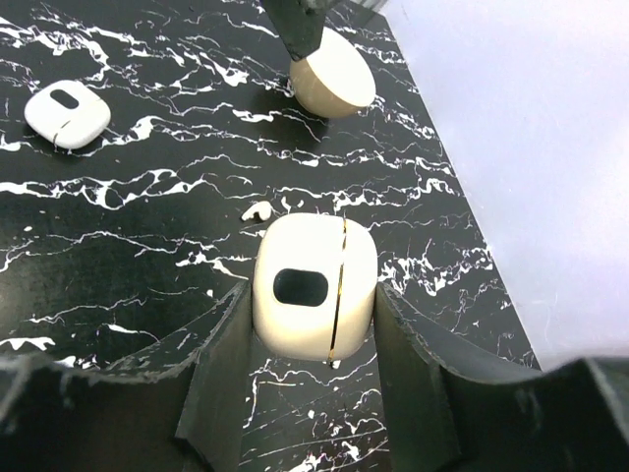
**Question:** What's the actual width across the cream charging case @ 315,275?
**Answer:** Looks like 4.2 cm.

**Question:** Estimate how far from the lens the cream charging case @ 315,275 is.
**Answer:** The camera is 13.1 cm from the cream charging case @ 315,275.

